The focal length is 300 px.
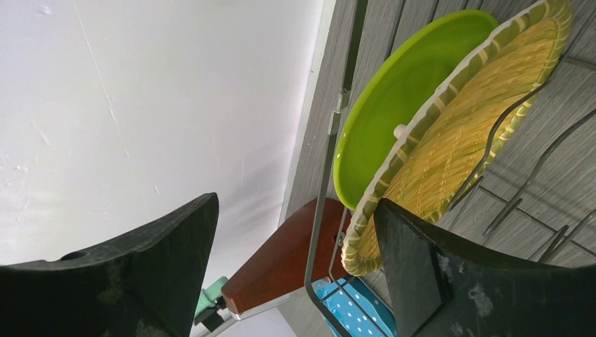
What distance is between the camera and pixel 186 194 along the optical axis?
17.14 inches

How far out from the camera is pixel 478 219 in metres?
0.286

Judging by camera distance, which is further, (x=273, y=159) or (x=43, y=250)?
(x=273, y=159)

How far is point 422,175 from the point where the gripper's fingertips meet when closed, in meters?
0.105

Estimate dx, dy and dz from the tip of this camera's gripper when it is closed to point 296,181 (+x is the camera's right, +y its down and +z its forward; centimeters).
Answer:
(-0.3, 0.4, 38.7)

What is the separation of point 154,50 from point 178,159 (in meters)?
0.144

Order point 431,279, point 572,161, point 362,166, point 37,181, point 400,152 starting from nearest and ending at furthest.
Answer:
point 431,279, point 400,152, point 362,166, point 572,161, point 37,181

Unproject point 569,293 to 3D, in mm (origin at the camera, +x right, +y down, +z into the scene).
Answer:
(41, 19, 46)

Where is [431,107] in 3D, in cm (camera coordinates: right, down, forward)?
(5.1, -2.4, 11.8)

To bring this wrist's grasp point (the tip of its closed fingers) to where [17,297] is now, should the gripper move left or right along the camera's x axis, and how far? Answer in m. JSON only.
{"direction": "left", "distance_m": 0.042}

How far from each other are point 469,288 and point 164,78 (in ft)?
1.010

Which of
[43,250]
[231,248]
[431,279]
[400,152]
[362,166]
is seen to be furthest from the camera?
[231,248]

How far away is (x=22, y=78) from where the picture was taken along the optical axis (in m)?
0.227

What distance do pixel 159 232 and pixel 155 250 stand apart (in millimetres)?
10

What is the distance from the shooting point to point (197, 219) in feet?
0.400

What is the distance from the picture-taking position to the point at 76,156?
0.294 meters

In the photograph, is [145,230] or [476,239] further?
[476,239]

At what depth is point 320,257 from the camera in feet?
1.380

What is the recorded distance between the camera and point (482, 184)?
27.1 cm

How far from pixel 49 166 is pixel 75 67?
10.6 centimetres

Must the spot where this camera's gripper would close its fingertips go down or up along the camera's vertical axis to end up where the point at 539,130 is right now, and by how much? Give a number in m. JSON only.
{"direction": "up", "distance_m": 0.046}

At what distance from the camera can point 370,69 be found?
1.052 ft

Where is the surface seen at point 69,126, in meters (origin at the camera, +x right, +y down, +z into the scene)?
(-0.207, -0.039, 0.271)

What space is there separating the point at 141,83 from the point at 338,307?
45.7 centimetres

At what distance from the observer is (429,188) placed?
22.4cm

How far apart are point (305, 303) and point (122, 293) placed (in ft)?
2.317

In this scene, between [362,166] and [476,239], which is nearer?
[362,166]
